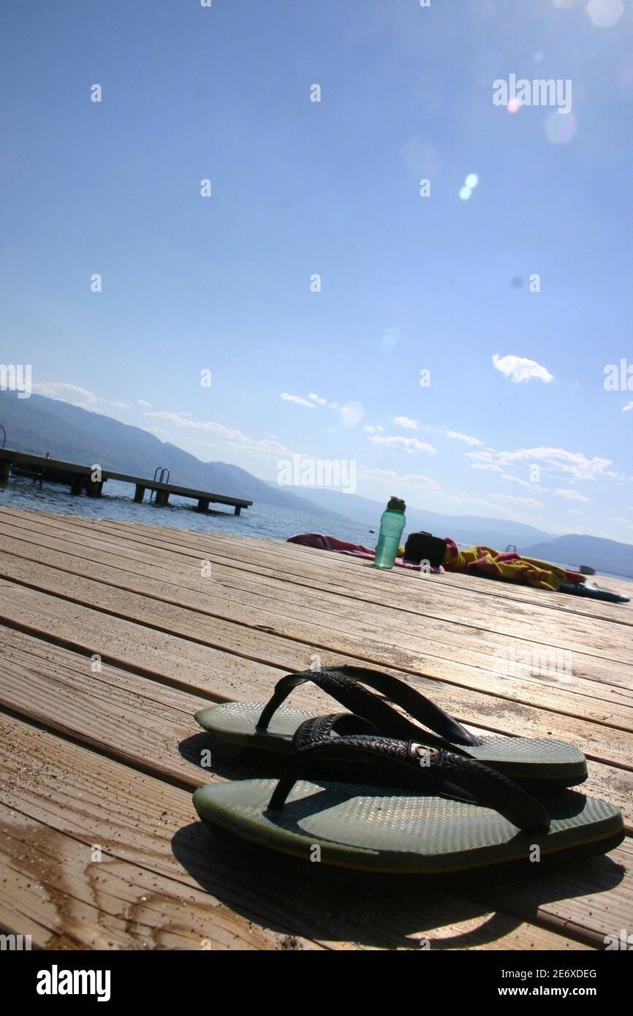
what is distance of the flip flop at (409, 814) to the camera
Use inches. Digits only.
18.2
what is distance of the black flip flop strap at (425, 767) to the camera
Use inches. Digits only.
17.1
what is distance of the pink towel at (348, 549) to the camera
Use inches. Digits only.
75.7
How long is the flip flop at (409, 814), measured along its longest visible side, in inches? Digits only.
10.6
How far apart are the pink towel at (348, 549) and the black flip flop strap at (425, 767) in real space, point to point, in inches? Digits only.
58.6
